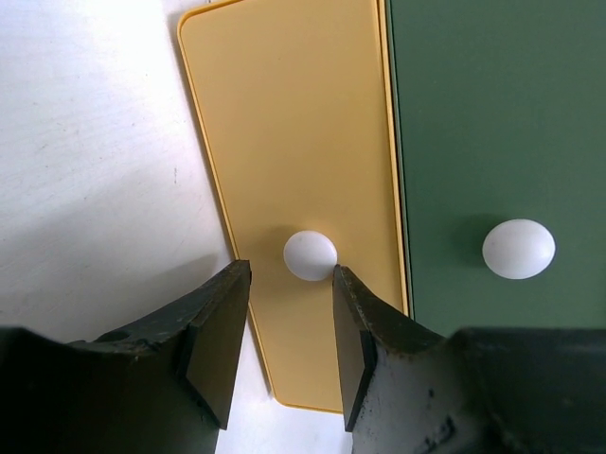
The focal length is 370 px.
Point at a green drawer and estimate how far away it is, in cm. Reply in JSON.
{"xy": [492, 113], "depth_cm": 10.9}
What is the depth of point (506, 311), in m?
0.133
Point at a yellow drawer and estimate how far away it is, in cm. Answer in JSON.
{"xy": [294, 132], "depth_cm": 12.9}
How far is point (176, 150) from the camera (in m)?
0.134
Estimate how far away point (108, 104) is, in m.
0.105
